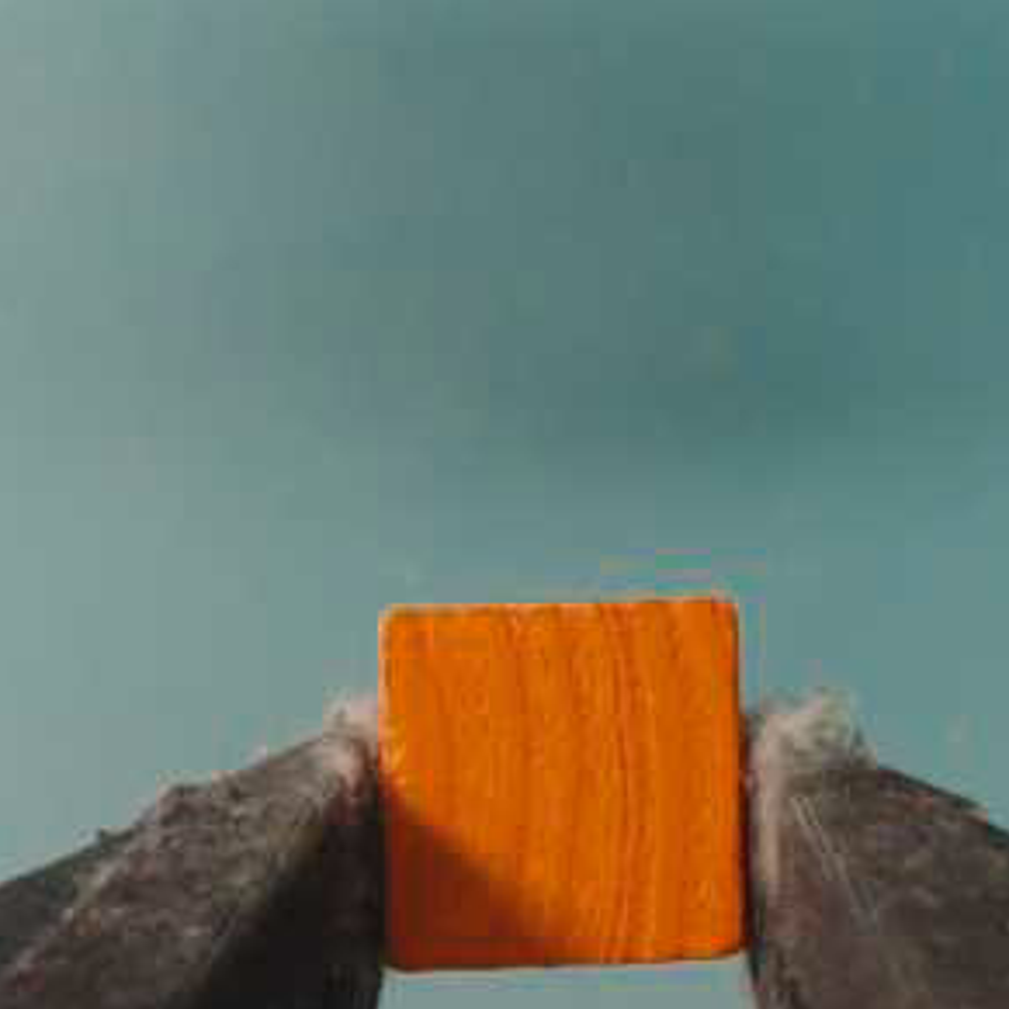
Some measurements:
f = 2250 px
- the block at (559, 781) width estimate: 0.9 inches
